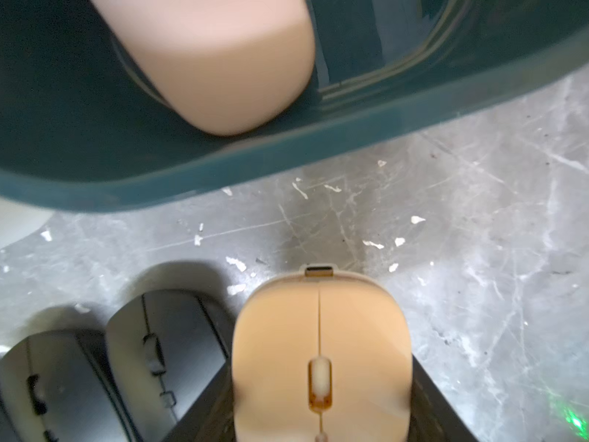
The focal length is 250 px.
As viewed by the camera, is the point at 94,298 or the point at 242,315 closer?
the point at 242,315

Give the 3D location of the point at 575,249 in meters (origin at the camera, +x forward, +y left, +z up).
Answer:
(0.115, -0.144, -0.014)

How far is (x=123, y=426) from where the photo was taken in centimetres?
12.3

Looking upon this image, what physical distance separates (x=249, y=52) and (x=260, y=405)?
95mm

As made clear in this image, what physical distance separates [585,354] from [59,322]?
0.30 metres

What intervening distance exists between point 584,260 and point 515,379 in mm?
78

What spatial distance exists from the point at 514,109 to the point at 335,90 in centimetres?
7.8

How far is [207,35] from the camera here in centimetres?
7.6

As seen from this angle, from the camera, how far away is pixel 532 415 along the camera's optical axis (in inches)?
5.89

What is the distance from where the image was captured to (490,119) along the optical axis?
100 mm

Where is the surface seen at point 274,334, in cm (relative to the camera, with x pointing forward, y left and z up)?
(6.7, 0.5, -2.9)

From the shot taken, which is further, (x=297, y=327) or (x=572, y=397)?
(x=572, y=397)

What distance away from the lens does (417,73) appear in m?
0.09

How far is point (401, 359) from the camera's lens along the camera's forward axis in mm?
65

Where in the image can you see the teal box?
[301,154]

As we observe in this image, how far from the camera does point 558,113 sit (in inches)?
3.84

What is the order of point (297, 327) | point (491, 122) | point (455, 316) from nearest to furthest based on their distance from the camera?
point (297, 327) < point (491, 122) < point (455, 316)

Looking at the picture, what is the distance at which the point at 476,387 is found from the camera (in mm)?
144
